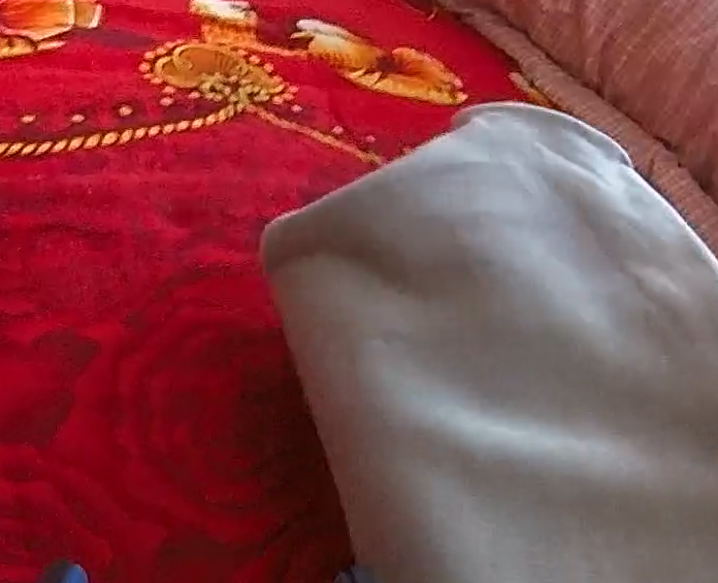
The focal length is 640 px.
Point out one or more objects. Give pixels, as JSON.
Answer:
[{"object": "pink quilt", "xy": [695, 53]}]

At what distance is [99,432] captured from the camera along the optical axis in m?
0.158

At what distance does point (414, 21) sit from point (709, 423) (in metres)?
0.508

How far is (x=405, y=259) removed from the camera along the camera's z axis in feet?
0.548

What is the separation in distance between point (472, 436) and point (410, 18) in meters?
0.522

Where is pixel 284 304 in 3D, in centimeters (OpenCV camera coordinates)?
(-2.0, 0.4, 17.2)

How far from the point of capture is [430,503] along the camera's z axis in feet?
0.443

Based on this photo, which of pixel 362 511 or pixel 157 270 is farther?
pixel 157 270

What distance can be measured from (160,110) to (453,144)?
0.148 m

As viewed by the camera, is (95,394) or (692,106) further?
(692,106)

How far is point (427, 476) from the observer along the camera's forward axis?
138 mm

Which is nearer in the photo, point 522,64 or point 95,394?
point 95,394

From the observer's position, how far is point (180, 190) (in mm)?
239

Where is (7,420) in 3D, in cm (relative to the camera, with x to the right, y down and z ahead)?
(-9.3, 3.2, 14.7)

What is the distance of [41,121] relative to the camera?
0.236 metres

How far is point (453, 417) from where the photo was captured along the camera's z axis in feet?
0.481

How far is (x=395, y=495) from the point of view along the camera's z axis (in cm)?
13.8

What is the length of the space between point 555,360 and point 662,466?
39mm
